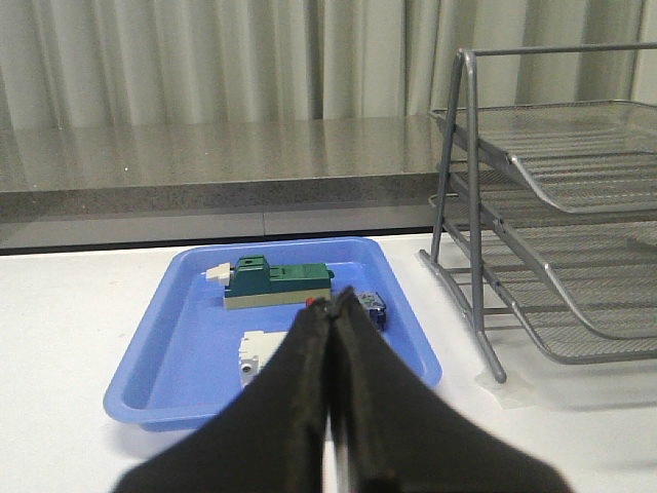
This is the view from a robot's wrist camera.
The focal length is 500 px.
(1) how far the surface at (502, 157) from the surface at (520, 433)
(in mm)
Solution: 212
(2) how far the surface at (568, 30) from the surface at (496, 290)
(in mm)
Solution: 1070
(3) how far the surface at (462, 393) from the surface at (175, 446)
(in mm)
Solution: 395
